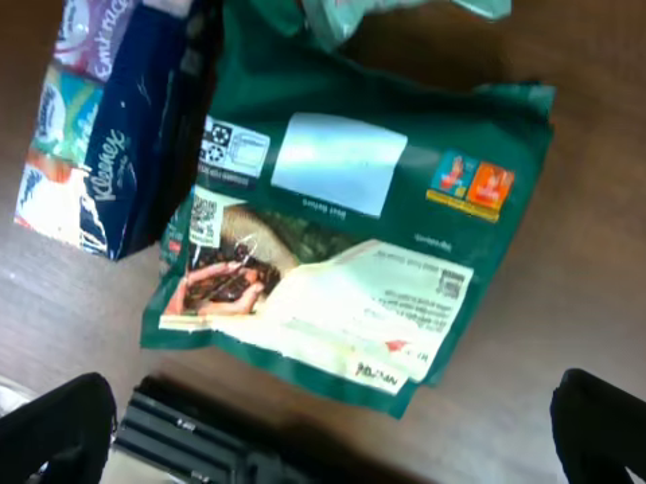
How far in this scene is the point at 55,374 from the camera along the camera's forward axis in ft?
1.222

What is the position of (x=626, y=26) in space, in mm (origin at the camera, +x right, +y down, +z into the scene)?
(193, -137, 266)

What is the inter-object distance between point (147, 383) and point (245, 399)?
3.23 inches

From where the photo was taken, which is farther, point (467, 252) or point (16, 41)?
point (16, 41)

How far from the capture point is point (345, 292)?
0.800 ft

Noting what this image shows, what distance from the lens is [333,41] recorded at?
25.4 centimetres

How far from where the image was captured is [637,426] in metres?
0.068

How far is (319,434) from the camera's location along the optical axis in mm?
357

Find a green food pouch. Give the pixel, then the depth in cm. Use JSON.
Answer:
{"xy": [342, 256], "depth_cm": 23.3}

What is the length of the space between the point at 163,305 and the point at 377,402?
0.159 metres

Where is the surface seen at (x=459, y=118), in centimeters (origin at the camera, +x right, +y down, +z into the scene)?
(7.3, -6.6, 23.0)

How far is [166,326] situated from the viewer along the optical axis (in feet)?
0.932

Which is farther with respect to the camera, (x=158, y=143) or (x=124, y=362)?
(x=124, y=362)

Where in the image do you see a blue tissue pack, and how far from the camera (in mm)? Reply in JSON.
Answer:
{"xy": [100, 135], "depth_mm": 260}

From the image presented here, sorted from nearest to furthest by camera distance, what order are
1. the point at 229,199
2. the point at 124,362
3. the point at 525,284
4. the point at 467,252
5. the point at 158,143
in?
the point at 229,199
the point at 467,252
the point at 158,143
the point at 525,284
the point at 124,362

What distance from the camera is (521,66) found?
0.278 metres

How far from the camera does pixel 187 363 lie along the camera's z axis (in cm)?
35.6

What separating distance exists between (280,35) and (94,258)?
225 mm

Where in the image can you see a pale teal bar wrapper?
(355, 11)

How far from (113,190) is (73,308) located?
0.140 meters
